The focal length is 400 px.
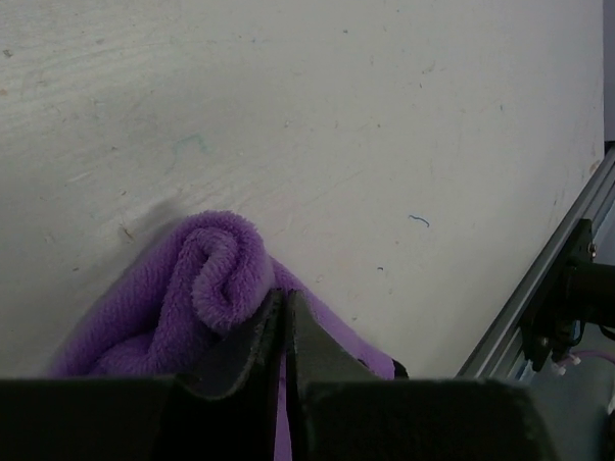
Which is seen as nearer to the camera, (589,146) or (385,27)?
(385,27)

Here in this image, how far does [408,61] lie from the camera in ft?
0.71

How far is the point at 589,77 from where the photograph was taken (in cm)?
45.7

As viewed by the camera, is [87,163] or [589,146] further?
[589,146]

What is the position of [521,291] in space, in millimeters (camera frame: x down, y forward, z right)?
(57, 370, 200)

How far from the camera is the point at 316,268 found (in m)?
0.18

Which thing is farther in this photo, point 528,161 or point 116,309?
point 528,161

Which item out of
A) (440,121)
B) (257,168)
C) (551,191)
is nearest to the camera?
(257,168)

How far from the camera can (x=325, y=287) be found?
190mm

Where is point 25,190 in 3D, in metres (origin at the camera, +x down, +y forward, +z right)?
(-0.011, 0.107, -0.077)

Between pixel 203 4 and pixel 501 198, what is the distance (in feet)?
0.88

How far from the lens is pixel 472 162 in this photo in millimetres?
279

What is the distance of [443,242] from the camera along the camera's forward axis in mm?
262

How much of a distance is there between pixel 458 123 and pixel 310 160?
0.14m

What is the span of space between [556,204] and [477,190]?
0.19m

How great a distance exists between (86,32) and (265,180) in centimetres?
7.6

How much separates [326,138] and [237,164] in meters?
0.05

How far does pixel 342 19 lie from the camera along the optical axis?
0.593 ft

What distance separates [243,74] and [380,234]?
11.0cm

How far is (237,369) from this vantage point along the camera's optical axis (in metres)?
0.08

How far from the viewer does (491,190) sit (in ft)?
1.00

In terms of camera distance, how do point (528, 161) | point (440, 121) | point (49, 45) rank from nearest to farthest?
point (49, 45) < point (440, 121) < point (528, 161)

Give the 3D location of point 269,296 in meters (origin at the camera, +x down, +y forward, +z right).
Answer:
(0.021, 0.130, -0.013)
